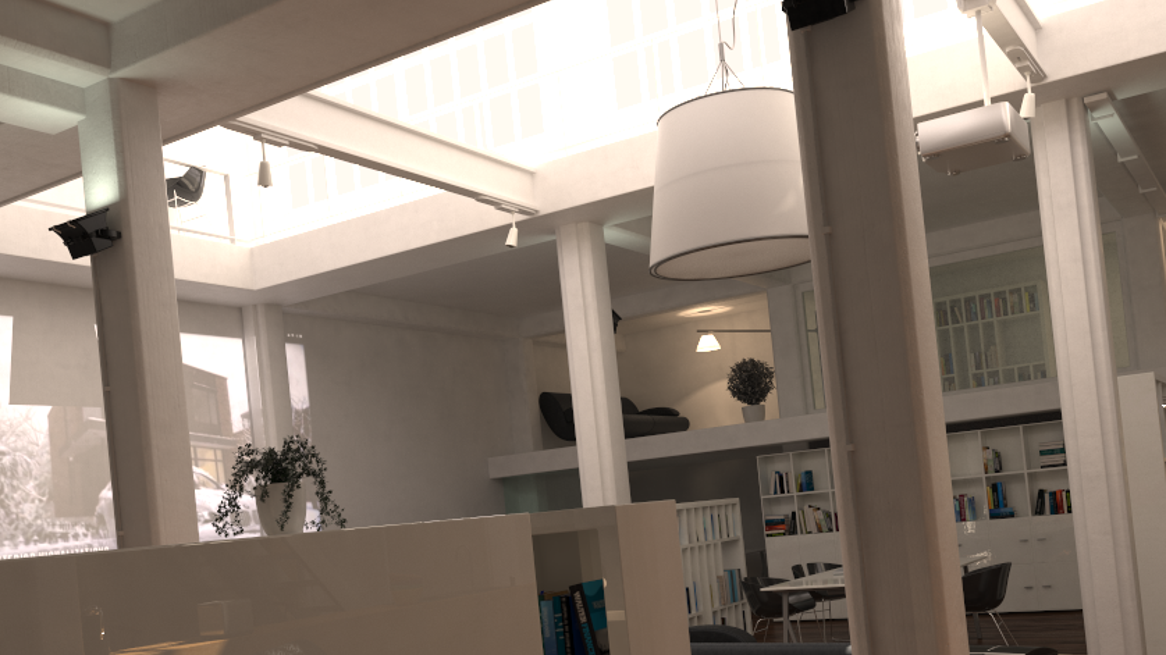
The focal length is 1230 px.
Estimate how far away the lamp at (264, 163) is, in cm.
941.3
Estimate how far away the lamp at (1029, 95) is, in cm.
960.2
